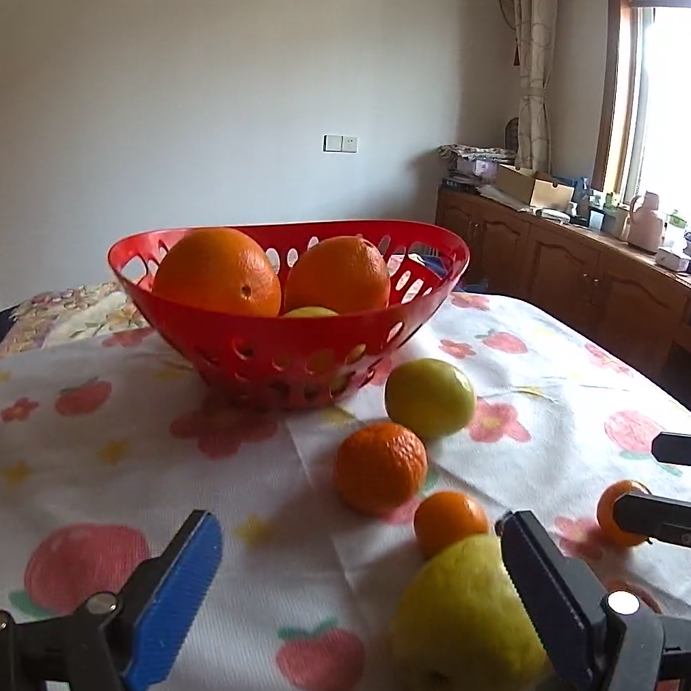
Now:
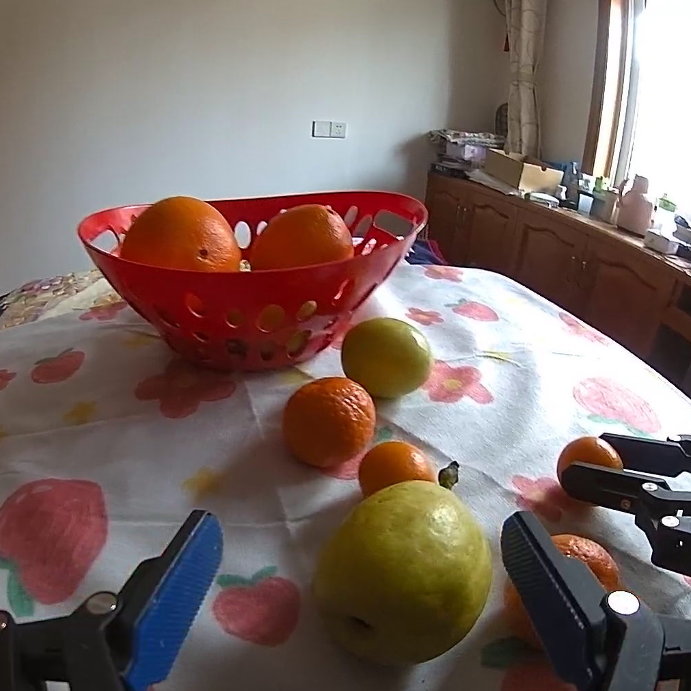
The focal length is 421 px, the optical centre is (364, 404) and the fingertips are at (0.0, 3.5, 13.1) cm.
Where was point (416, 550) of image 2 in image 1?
[497, 609]
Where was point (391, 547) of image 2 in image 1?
[474, 608]
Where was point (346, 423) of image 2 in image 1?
[403, 473]
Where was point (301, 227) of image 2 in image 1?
[338, 259]
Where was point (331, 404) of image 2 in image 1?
[388, 455]
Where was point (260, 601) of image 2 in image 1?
[324, 654]
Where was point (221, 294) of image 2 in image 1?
[270, 338]
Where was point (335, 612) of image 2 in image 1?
[413, 667]
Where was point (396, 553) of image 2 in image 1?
[479, 614]
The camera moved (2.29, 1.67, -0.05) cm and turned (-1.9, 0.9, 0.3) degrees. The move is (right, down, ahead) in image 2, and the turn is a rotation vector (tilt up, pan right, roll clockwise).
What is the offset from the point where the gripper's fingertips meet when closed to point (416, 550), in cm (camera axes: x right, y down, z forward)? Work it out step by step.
Match in image 1: (497, 609)
Lens distortion: too large to triangulate
Depth by eye ≈ 11.3 cm
Right of the camera ≈ 1.5 cm
Down from the camera ≈ 4.1 cm
Offset = (right, down, depth) - fingertips = (1.5, 4.1, 11.3) - (0.0, 3.5, 13.1) = (1.5, 0.6, -1.8) cm
Would closing now pinch that exact spot? yes
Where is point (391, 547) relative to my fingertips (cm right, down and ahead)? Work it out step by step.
Match in image 1: (474, 608)
Lens distortion: too large to triangulate
Depth by eye ≈ 11.3 cm
Right of the camera ≈ 0.8 cm
Down from the camera ≈ 4.0 cm
Offset = (right, down, depth) - fingertips = (0.8, 4.0, 11.3) - (0.0, 3.5, 13.1) = (0.8, 0.5, -1.8) cm
Would closing now pinch that exact spot? yes
